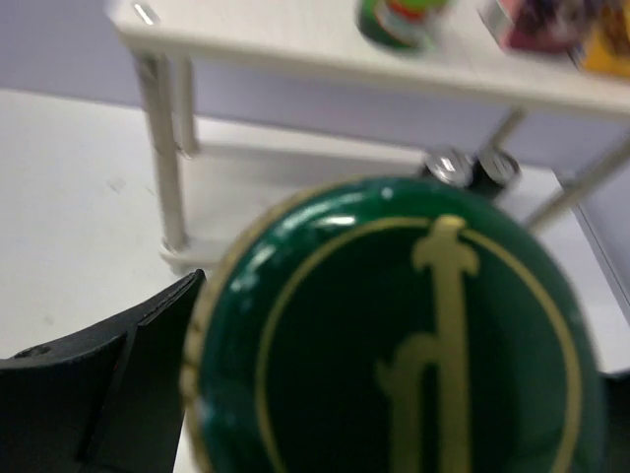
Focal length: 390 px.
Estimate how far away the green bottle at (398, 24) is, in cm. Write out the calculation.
Real size ~ 5.3 cm
Endpoints: (358, 24), (431, 24)
Size in the image = 431 - 358 = 73 px
Depth = focal length * real size / size in the image = 390 * 5.3 / 73 = 28.3 cm
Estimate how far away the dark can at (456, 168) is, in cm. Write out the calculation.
Real size ~ 5.9 cm
Endpoints: (425, 159), (473, 173)
Size in the image = sqrt((473 - 425)**2 + (173 - 159)**2) = 50 px
Depth = focal length * real size / size in the image = 390 * 5.9 / 50 = 46.0 cm
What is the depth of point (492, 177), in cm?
45.5
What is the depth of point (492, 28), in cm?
34.2
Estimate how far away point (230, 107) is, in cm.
67.4
